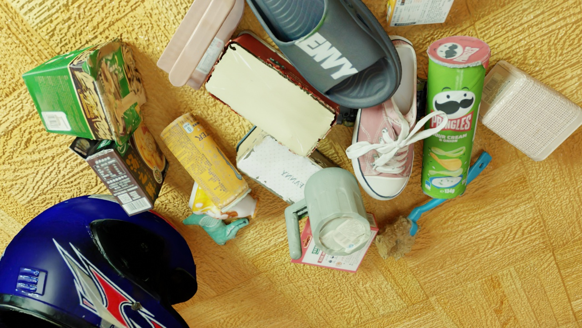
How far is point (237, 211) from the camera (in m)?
0.64
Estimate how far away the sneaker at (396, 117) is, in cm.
55.0
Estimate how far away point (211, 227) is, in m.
0.71
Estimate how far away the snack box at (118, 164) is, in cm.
59.2
